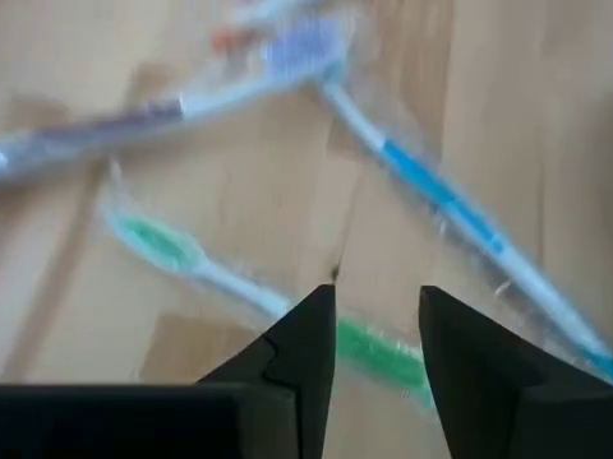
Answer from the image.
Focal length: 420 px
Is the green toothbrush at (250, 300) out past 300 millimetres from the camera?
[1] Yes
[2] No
2
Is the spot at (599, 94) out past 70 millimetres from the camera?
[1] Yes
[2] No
1
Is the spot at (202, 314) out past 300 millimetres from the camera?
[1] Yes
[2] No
2
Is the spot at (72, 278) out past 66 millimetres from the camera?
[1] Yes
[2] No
1
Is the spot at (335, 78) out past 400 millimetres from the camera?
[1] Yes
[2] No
2
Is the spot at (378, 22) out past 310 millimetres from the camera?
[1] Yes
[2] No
2
